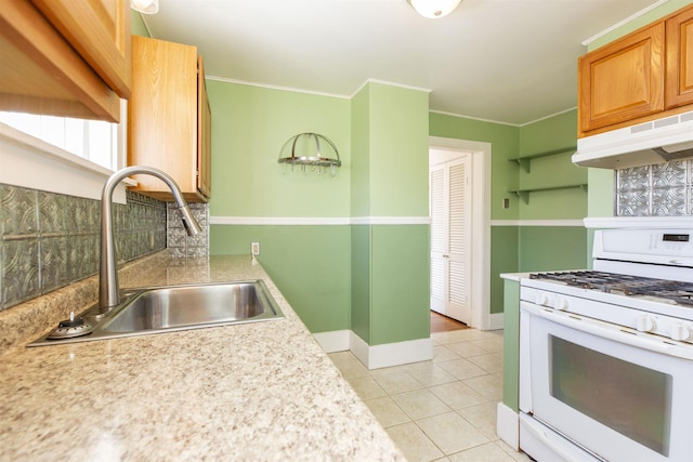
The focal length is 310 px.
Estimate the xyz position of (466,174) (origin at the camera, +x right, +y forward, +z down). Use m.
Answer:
(1.43, 3.71, -0.67)

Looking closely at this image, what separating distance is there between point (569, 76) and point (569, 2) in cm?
103

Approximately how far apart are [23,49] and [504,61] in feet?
9.07

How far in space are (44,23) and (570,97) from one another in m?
3.73

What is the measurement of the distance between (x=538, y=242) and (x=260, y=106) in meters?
3.28

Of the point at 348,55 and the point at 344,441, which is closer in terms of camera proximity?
the point at 344,441

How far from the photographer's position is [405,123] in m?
2.76

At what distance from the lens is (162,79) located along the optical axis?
1582 millimetres

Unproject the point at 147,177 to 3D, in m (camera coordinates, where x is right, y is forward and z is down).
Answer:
(-1.00, 1.56, -0.27)

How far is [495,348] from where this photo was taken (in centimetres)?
299

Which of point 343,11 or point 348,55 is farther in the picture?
point 348,55

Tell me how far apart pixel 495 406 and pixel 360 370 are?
1.03 m

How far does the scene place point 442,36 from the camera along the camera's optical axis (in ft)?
6.71

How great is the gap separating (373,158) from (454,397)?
6.27 ft

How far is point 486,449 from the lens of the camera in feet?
5.40

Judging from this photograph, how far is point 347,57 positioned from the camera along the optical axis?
7.61 feet

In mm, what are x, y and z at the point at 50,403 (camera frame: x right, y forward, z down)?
(-428, 449, 249)

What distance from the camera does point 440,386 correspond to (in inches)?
90.9

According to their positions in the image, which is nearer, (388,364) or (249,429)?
(249,429)

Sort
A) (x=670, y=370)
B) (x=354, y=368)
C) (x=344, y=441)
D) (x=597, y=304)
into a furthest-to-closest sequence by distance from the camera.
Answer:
(x=354, y=368) > (x=597, y=304) > (x=670, y=370) > (x=344, y=441)

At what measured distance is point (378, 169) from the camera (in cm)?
267

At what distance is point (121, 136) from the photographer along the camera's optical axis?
1.47 meters

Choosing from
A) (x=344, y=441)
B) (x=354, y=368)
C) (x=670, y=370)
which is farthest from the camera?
(x=354, y=368)
